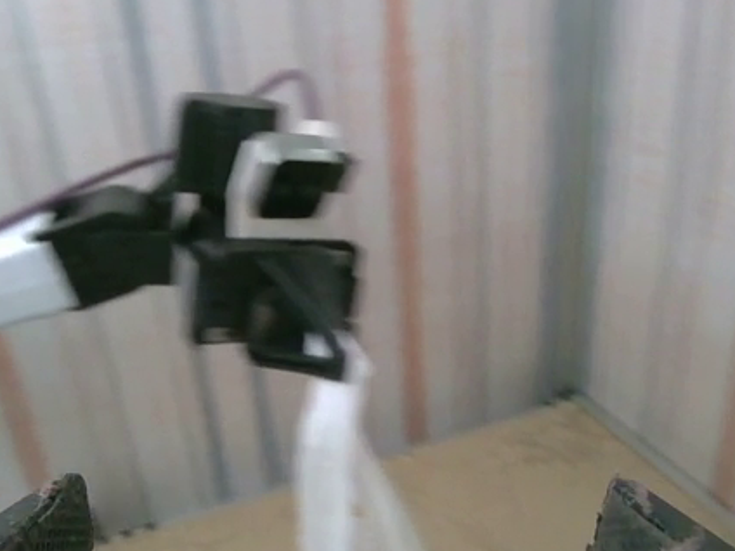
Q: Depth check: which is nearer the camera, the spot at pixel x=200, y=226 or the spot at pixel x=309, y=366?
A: The spot at pixel x=309, y=366, it seems.
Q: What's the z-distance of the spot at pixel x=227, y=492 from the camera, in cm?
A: It's roughly 95.8 centimetres from the lens.
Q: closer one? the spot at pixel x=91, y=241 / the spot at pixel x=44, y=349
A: The spot at pixel x=91, y=241 is the nearer one.
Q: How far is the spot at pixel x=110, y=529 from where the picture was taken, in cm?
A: 90.6 centimetres or so.
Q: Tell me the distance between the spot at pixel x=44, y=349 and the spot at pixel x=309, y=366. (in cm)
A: Close to 56.6 centimetres.
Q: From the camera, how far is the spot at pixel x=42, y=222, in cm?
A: I'd say 42.8 centimetres.
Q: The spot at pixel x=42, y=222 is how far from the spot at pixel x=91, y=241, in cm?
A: Looks like 4.2 centimetres.
